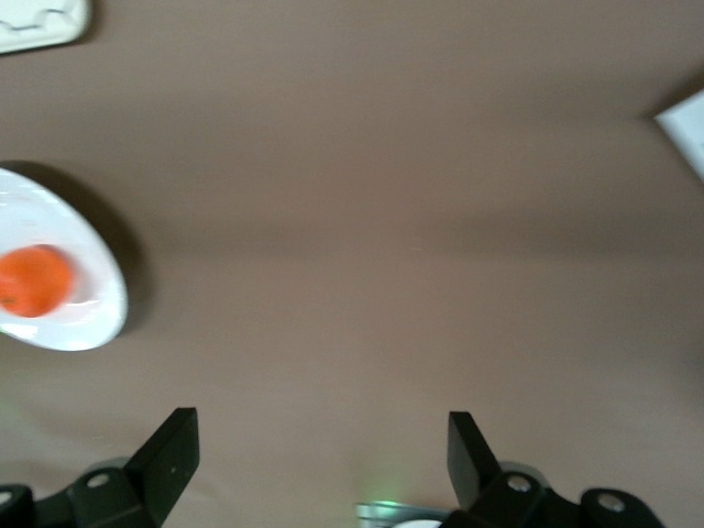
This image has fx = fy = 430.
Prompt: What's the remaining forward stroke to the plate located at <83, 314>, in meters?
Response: The plate located at <83, 314> is 0.327 meters ahead.

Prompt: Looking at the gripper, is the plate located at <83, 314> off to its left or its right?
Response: Should be left.

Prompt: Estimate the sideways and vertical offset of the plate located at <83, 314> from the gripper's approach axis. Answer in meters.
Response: Shift 0.301 meters to the left and 0.034 meters down.

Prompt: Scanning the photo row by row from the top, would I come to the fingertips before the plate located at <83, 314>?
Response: No.

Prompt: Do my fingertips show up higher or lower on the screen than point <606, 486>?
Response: In the image, the fingertips appear higher than point <606, 486>.

